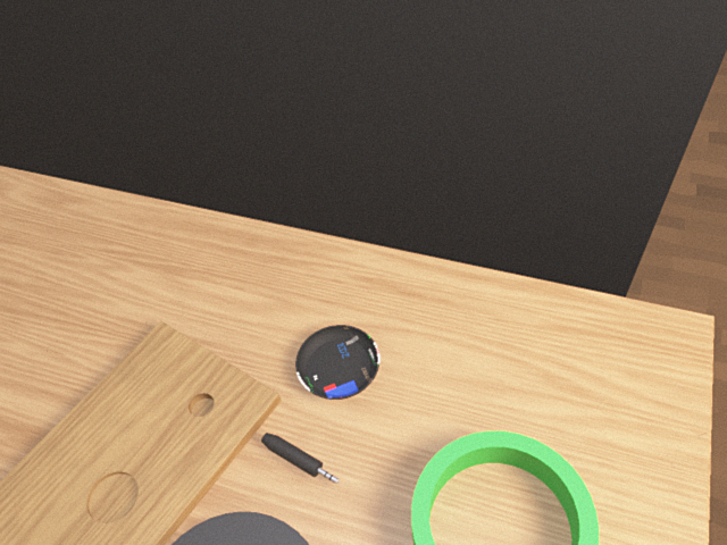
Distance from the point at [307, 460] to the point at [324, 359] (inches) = 3
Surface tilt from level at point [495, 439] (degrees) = 0
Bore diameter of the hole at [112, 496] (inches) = 1
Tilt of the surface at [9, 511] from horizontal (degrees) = 0
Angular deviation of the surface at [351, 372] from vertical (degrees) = 90
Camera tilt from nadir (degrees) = 38
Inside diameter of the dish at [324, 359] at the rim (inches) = 2
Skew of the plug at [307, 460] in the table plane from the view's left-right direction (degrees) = 32
